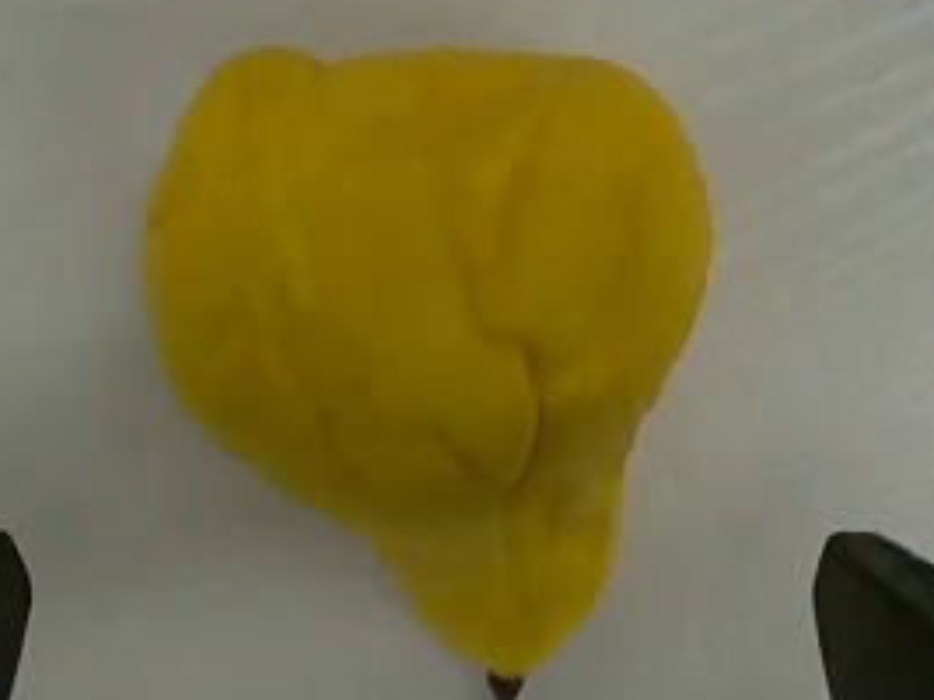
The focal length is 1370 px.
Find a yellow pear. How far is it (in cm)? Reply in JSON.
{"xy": [432, 330], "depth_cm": 13.4}
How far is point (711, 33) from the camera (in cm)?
18.4
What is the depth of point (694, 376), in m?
0.197
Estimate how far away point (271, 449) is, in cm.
14.8
